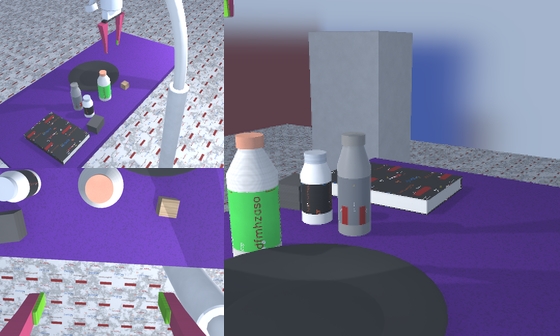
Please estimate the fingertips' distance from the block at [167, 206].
about 0.258m
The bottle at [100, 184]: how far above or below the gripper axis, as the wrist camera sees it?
0.052m up
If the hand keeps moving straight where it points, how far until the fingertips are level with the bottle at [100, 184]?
about 0.127m
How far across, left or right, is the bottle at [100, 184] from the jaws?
0.001m to the left
